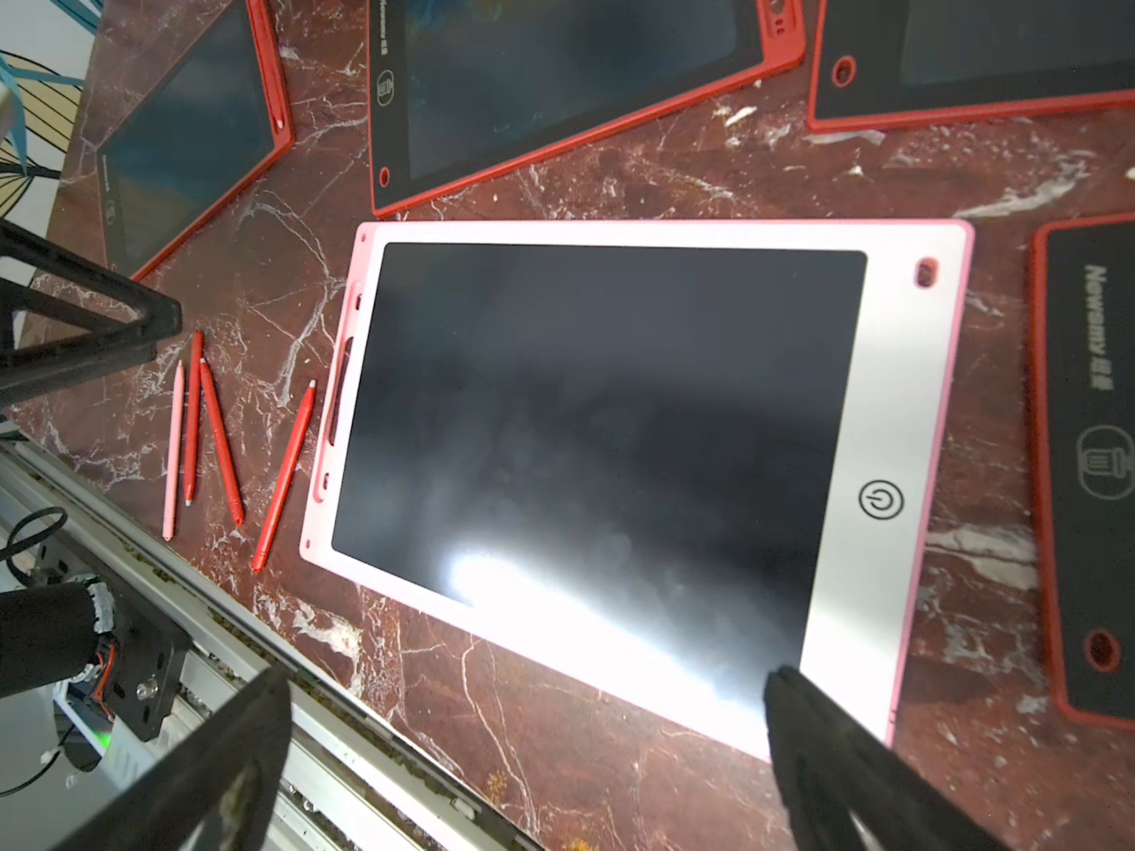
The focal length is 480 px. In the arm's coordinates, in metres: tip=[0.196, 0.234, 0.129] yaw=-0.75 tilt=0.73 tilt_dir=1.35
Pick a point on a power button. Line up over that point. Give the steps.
Power button: at (881, 499)
Spot straight below the gripper: (641, 591)
Offset right in the image ~ 0.084 m
Offset up in the image ~ 0.036 m
Image right, in the arm's axes = (cos(yaw), sin(yaw)) = (cos(-0.75), sin(-0.75)) = (0.732, -0.682)
Image up, in the arm's axes = (-sin(yaw), cos(yaw)) = (0.682, 0.732)
Move = offset right * image right + offset up * image up = 0.084 * (0.732, -0.682) + 0.036 * (0.682, 0.732) = (0.086, -0.031) m
Target = tip + move = (0.196, 0.234) + (0.086, -0.031) = (0.282, 0.203) m
Length of the move = sqrt(0.086**2 + (-0.031)**2) = 0.091 m
Lined up to begin with (within 0.02 m)? 0.091 >= 0.02, so no
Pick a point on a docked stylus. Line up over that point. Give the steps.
Docked stylus: at (275, 74)
Spot straight below the gripper: (641, 591)
Offset right in the image ~ -0.239 m
Offset up in the image ~ 0.305 m
Image right, in the arm's axes = (cos(yaw), sin(yaw)) = (cos(-0.75), sin(-0.75)) = (0.732, -0.682)
Image up, in the arm's axes = (-sin(yaw), cos(yaw)) = (0.682, 0.732)
Move = offset right * image right + offset up * image up = -0.239 * (0.732, -0.682) + 0.305 * (0.682, 0.732) = (0.033, 0.386) m
Target = tip + move = (0.196, 0.234) + (0.033, 0.386) = (0.229, 0.620) m
Length of the move = sqrt(0.033**2 + 0.386**2) = 0.387 m
Lined up to begin with (within 0.02 m)? 0.387 >= 0.02, so no
